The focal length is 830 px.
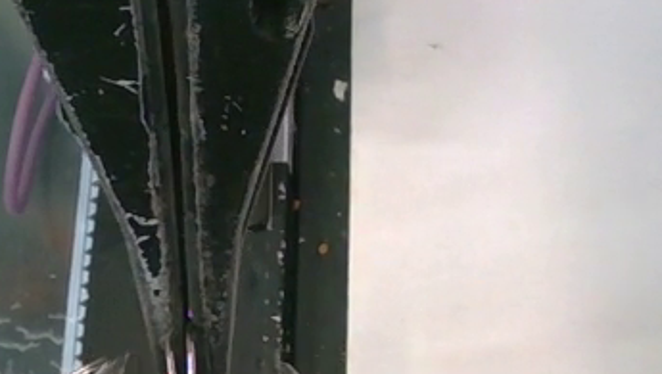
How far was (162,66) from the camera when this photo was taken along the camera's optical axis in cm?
11.5

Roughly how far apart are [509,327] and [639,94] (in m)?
0.154

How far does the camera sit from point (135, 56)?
0.370 feet

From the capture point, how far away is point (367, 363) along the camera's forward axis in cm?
45.7

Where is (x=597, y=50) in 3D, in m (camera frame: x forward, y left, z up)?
(0.516, -0.150, 0.077)

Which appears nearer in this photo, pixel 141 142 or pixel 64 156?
pixel 141 142

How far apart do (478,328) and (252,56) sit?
370mm

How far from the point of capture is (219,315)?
14.3cm

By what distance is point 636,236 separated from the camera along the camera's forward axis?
1.553ft

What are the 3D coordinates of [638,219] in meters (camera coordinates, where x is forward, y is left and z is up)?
(0.477, -0.163, -0.019)

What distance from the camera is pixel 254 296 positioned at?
47.3 centimetres

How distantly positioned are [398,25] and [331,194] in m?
0.115

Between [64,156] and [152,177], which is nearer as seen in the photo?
[152,177]

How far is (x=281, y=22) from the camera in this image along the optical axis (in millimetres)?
111

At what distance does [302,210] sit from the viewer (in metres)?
0.496

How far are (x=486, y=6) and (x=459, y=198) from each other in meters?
0.124

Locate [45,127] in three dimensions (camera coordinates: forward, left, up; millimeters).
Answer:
(519, 184, 39)

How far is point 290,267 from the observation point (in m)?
0.485

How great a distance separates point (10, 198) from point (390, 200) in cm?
23.1

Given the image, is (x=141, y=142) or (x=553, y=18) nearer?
(x=141, y=142)
